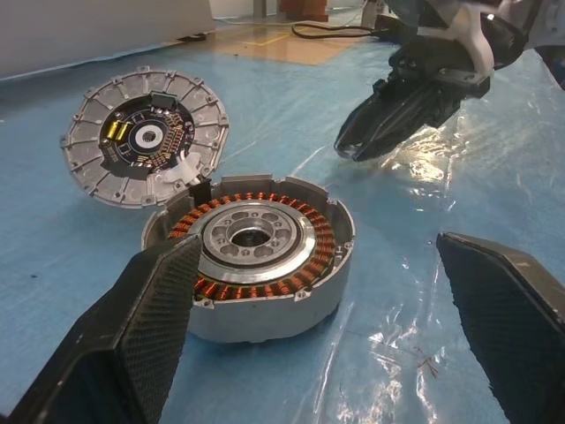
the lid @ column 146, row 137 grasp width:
9.2 cm
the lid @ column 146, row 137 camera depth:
20.1 cm
